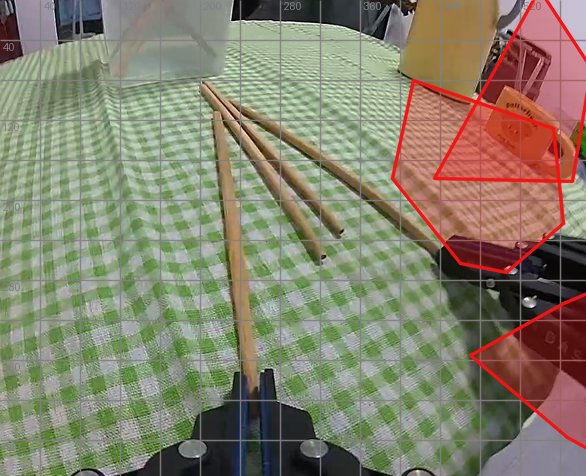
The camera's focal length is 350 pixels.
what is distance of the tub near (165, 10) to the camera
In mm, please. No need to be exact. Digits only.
275

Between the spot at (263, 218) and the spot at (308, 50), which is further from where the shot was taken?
spot at (308, 50)

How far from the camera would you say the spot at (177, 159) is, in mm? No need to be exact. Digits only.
222

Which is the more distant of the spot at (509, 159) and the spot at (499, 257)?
spot at (509, 159)

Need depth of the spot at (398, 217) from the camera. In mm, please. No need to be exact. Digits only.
216

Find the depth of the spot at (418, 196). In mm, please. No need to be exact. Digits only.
245

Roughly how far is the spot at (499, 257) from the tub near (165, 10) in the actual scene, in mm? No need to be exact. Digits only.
352

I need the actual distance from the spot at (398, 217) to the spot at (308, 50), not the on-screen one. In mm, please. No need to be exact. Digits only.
428

